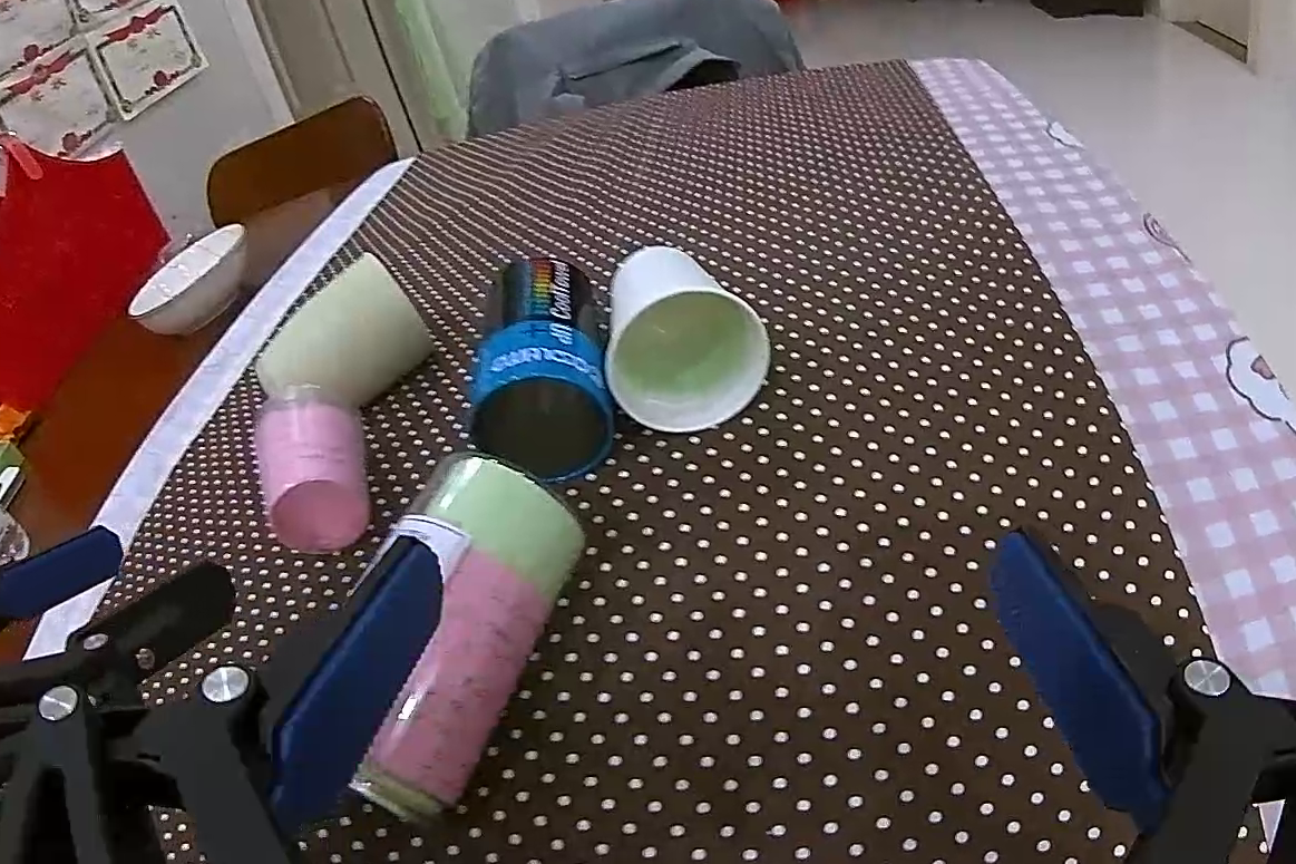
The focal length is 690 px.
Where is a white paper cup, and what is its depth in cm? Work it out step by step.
Pixel: (684, 352)
Edge pixels: (611, 335), (769, 347)
Apparent span = √((769 − 611)² + (347 − 335)²) = 158 px
Actual span ≈ 7.2 cm
Depth = focal length × actual span / apparent span = 690 × 7.2 / 158 = 31.4 cm
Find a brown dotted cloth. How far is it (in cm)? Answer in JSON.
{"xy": [777, 805], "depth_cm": 18.1}
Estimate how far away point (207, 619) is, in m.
0.127
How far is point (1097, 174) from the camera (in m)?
0.434
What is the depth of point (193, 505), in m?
0.353
